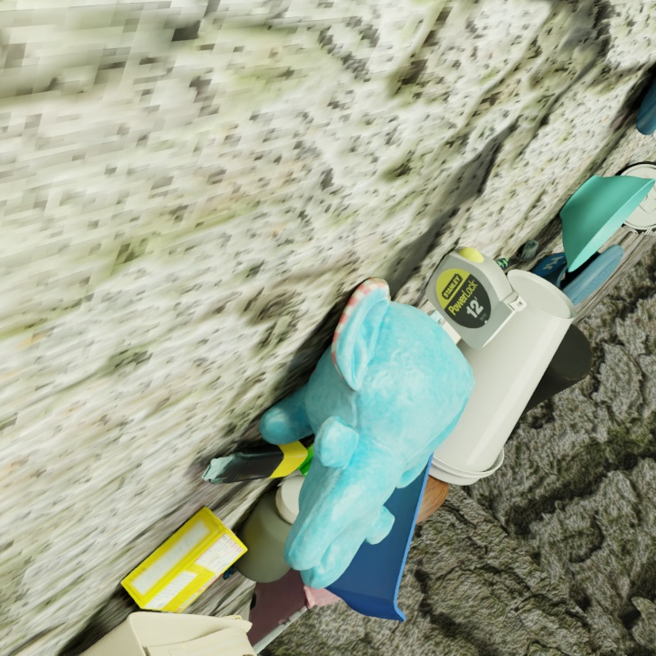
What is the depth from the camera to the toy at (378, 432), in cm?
51.9
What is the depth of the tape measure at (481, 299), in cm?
59.3
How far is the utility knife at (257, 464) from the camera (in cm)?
56.7
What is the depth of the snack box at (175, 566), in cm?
64.7
